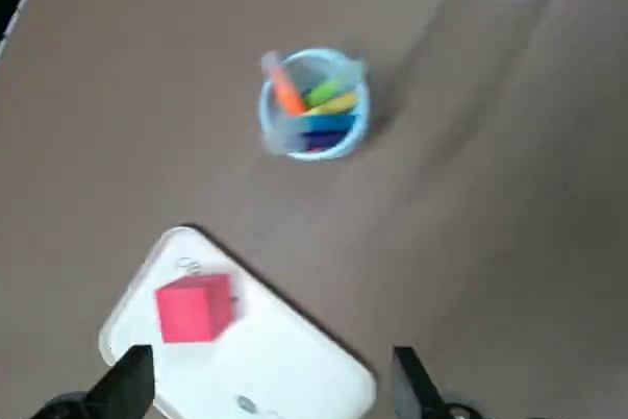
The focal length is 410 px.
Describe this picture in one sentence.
A gripper's two black fingers are seen from above a brownish-grey surface, with a pinkish-red block on a white board or tray and a light blue container of colorful items farther off.
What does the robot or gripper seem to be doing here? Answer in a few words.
Moving a block
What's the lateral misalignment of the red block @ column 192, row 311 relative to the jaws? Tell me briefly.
My estimate is 0.10 meters left.
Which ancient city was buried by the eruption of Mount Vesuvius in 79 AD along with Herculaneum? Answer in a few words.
Pompeii
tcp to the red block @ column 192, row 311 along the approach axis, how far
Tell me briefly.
0.25 meters more.
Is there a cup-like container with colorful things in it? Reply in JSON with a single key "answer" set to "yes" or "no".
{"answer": "yes"}
